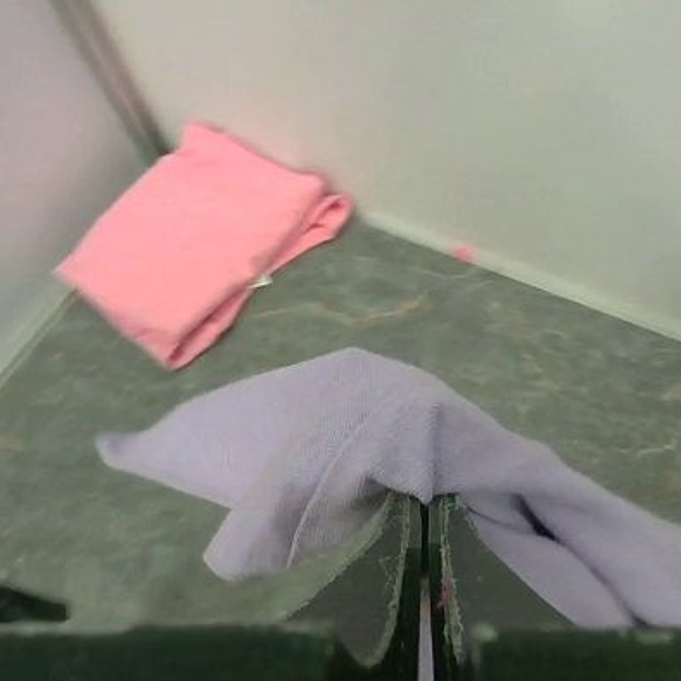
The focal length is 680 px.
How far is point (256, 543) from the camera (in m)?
0.150
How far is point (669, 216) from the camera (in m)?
0.551
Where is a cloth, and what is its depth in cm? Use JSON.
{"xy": [175, 256], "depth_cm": 70.0}
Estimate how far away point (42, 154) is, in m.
0.700
